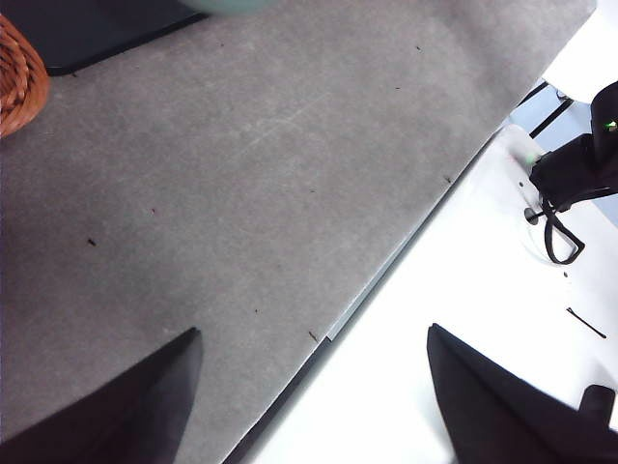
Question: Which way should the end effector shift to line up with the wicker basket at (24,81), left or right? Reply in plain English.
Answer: Pretty sure it's left.

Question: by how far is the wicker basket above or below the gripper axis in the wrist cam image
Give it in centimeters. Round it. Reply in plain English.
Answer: Around 6 centimeters up, I think.

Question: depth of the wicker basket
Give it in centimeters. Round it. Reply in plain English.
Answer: 22 centimeters, roughly.

